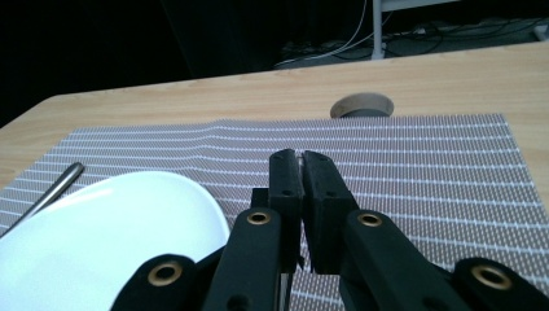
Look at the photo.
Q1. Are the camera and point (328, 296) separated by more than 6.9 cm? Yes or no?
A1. Yes

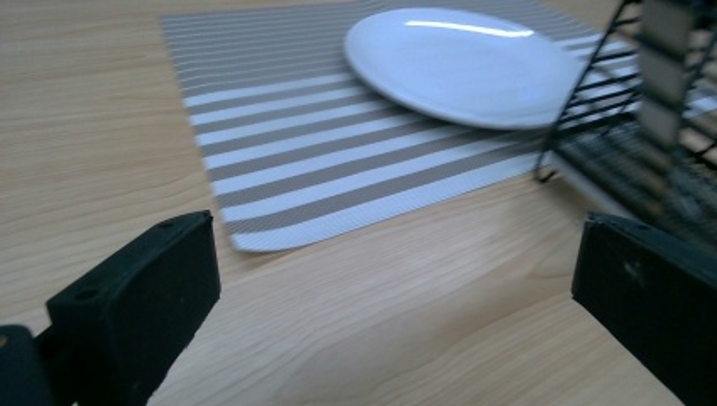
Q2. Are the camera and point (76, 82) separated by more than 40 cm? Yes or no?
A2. No

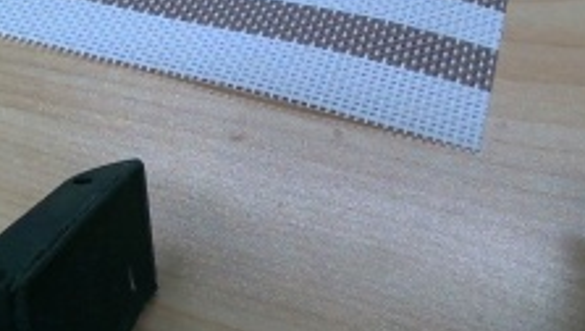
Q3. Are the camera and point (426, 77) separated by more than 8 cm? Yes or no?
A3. Yes

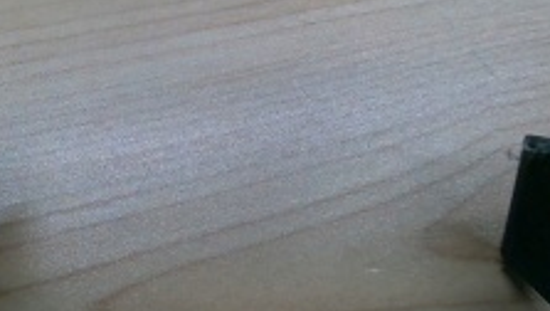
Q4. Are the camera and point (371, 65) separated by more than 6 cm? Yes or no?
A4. Yes

